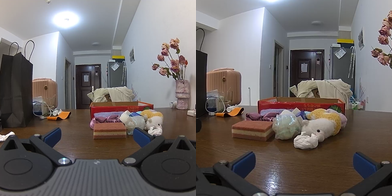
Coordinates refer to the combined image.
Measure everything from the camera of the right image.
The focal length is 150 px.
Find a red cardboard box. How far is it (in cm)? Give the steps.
Pixel: (301, 105)
Endpoints: (257, 105), (344, 105)
Apparent size = 344 − 257 = 87 px
Actual size ≈ 32.6 cm
Distance from the camera = focal length × actual size / apparent size = 150 × 32.6 / 87 = 56.2 cm
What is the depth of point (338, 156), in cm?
27.6
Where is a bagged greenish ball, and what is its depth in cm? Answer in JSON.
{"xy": [286, 127], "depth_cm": 34.3}
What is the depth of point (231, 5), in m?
2.28
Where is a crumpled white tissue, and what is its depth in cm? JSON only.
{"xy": [306, 141], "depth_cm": 30.4}
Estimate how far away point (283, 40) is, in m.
4.20
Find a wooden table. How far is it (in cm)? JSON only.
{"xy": [374, 133], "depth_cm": 41.2}
